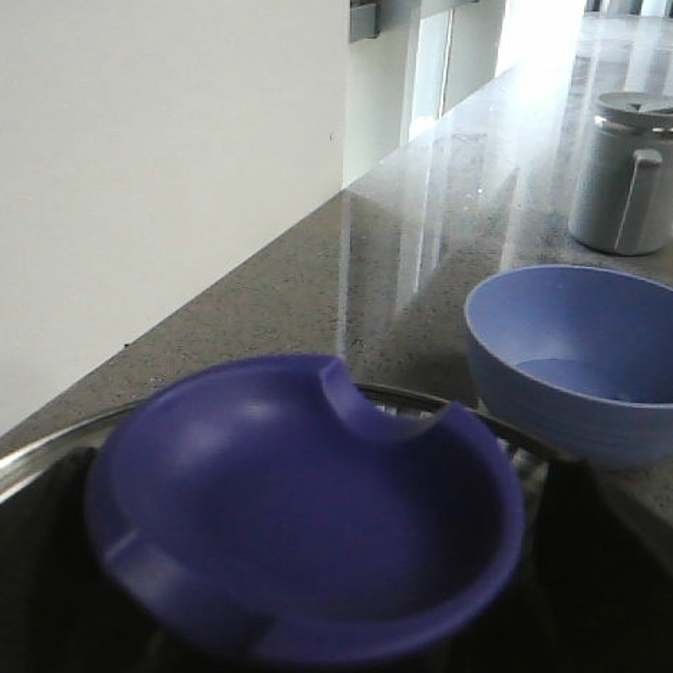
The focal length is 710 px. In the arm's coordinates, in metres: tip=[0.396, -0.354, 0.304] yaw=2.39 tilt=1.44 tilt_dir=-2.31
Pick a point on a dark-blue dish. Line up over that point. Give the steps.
Dark-blue dish: at (299, 508)
Where the gripper would land: (325, 500)
Offset right in the picture ≈ -0.004 m
Offset up in the picture ≈ -0.004 m
Picture right, in the arm's axes = (cos(yaw), sin(yaw)) = (cos(2.39), sin(2.39)) = (-0.731, 0.683)
Picture up, in the arm's axes = (-sin(yaw), cos(yaw)) = (-0.683, -0.731)
Move = offset right × picture right + offset up × picture up = -0.004 × (-0.731, 0.683) + (-0.004) × (-0.683, -0.731) = (0.006, 0.000) m
Target = tip + move = (0.396, -0.354) + (0.006, 0.000) = (0.402, -0.354) m
Length of the move = √(0.006² + 0.000²) = 0.006 m
Already lined up (within 0.02 m)? 0.006 < 0.02, so yes
